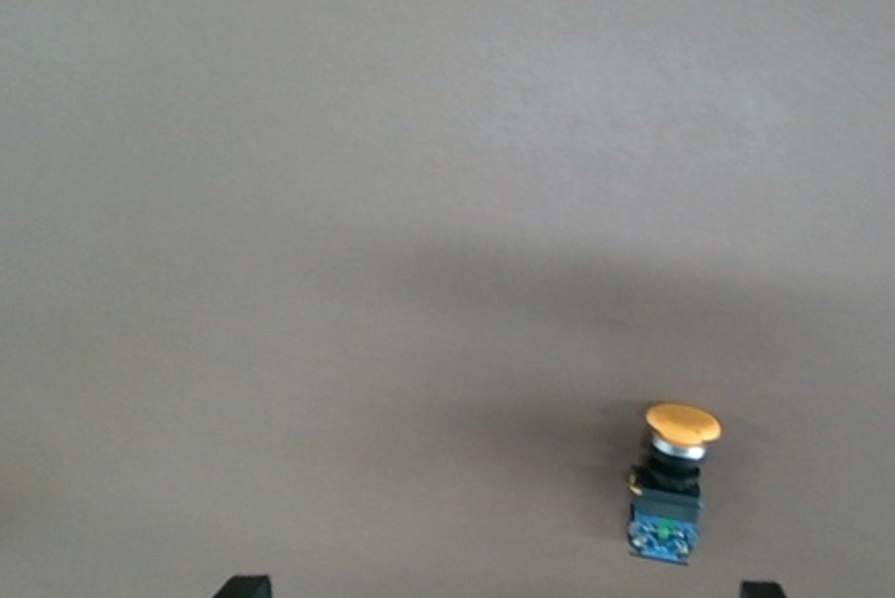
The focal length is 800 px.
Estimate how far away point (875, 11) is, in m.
0.390
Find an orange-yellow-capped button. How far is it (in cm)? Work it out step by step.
Position in the image: (680, 426)
Opposite edges: (648, 414), (718, 438)
Size in pixels = √((718 − 648)² + (438 − 414)²) = 74 px
True size ≈ 3.8 cm
Distance = focal length × true size / size in pixels = 800 × 3.8 / 74 = 41.1 cm
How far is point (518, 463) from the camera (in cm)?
44.9
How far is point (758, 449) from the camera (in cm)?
43.6
